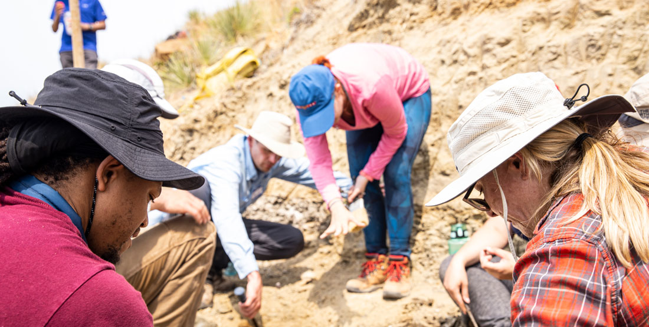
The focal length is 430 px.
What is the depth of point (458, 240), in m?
2.908
